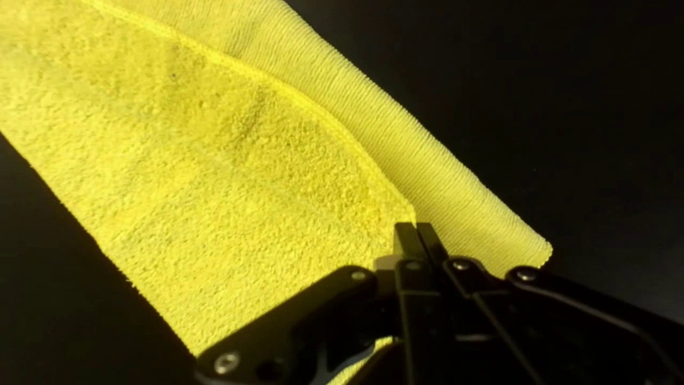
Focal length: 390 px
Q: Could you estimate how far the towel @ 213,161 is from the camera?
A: 218 mm
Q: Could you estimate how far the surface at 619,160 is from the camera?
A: 193 mm
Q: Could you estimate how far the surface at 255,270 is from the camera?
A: 227 mm
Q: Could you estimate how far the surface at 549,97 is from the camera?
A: 191 mm
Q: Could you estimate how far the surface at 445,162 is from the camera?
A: 199 mm
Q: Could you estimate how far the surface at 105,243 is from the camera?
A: 236 mm
